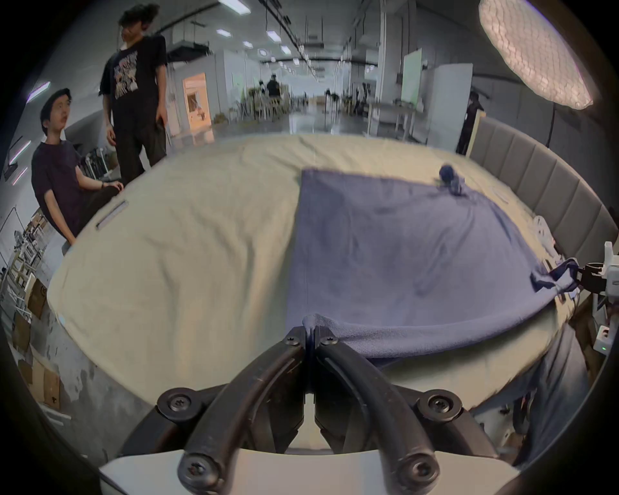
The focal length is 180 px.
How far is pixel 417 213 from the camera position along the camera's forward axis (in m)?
0.344

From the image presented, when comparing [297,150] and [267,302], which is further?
[297,150]

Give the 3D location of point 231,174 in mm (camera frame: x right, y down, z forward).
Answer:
(-223, -212, 470)

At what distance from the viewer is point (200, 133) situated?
4229 mm

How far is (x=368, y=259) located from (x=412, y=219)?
157 millimetres

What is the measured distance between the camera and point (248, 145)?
708 millimetres

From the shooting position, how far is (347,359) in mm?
69

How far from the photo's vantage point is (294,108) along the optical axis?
205.57 inches

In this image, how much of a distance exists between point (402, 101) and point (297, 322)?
3977 mm

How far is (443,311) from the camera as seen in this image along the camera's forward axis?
198 mm

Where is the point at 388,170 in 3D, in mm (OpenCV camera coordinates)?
(244, -240, 503)

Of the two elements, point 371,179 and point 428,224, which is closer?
point 428,224

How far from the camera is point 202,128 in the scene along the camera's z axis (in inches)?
189.24

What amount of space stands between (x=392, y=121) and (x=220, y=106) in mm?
5663

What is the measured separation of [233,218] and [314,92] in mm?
6989

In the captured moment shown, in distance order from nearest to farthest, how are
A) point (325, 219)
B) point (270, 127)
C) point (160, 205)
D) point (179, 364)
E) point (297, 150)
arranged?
point (179, 364) → point (325, 219) → point (160, 205) → point (297, 150) → point (270, 127)

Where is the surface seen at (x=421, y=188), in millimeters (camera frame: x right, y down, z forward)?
(311, -168, 433)

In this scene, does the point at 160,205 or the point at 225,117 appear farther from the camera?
the point at 225,117

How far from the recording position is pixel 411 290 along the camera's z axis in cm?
22.4

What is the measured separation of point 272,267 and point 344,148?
24.34 inches

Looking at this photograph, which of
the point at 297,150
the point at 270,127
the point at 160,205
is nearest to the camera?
the point at 160,205

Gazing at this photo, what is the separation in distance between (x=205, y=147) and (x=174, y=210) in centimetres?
67.7

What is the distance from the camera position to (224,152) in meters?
0.657
